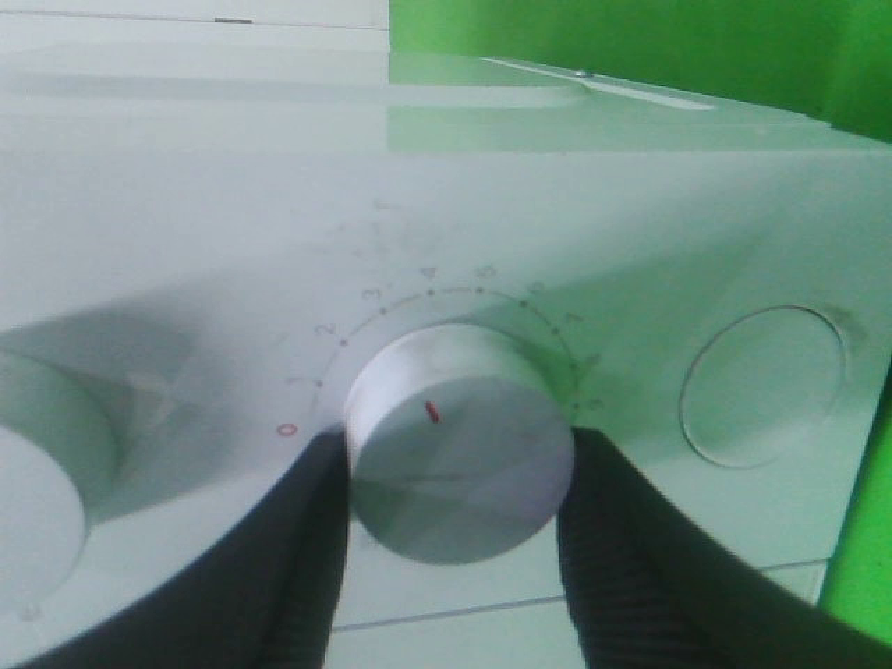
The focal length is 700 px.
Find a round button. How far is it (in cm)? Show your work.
Position in the image: (764, 386)
Endpoints: (687, 441), (835, 329)
Size in pixels = √((835 − 687)² + (441 − 329)²) = 186 px
Real size ≈ 3.5 cm
Distance = focal length × real size / size in pixels = 700 × 3.5 / 186 = 13.2 cm
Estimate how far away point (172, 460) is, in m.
0.116
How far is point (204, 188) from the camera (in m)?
0.101
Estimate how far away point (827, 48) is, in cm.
17.4
